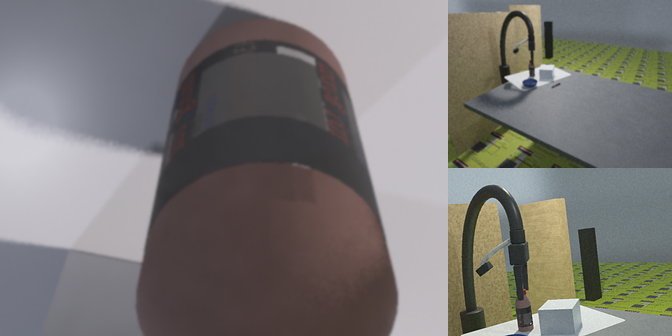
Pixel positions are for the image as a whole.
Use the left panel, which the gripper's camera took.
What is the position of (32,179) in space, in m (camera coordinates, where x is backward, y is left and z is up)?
(-0.228, 0.057, -0.003)

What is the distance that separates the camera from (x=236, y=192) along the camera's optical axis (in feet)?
0.424

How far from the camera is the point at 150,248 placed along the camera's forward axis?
0.135 m

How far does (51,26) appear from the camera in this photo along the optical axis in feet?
0.667

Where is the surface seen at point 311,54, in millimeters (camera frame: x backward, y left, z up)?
(-186, -21, 28)

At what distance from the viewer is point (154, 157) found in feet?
0.730

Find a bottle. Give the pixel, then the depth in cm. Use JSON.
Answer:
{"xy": [267, 279], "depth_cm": 11.7}

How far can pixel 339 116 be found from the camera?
0.542 ft

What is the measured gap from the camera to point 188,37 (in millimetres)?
203

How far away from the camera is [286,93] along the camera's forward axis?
0.162 meters

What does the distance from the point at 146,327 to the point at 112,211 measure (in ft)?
0.338

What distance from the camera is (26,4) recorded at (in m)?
0.200
